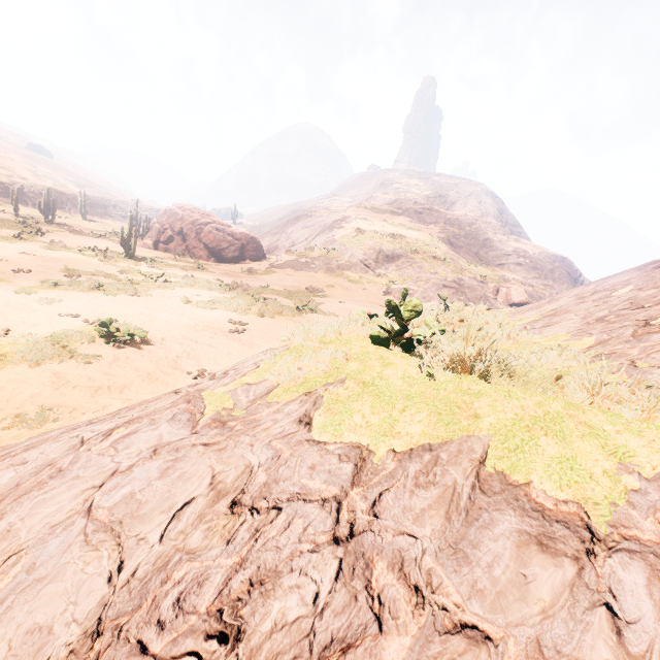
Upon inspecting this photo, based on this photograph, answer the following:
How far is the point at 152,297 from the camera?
13953 millimetres

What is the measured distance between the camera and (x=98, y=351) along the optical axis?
26.1 feet

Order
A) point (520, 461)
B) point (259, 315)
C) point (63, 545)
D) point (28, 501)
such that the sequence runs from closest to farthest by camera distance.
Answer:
1. point (520, 461)
2. point (63, 545)
3. point (28, 501)
4. point (259, 315)

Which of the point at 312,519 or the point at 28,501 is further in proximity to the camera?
the point at 28,501

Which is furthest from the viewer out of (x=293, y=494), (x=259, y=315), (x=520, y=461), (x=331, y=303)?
(x=331, y=303)

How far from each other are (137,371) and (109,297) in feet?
23.2

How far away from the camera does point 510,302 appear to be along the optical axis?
1400 inches

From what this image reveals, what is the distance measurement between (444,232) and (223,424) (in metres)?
57.7

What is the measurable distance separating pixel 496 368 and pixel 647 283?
5.36m

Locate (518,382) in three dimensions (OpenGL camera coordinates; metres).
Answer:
(1.12, -0.31, -1.96)

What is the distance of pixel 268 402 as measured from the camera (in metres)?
2.22

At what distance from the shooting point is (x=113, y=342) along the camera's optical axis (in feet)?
27.2

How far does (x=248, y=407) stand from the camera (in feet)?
7.37

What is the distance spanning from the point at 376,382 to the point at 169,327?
10.3m

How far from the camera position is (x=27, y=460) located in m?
2.43

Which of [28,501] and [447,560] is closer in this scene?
[447,560]

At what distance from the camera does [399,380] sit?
197 cm

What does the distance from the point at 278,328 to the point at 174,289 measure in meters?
6.80

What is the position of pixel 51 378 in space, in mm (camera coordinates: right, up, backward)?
(-5366, -942, -6348)

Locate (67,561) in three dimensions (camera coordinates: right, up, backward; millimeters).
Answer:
(-1279, -1128, -1608)

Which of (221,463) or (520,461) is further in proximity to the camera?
(221,463)

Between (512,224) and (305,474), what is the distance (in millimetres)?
76280

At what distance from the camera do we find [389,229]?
46.2m
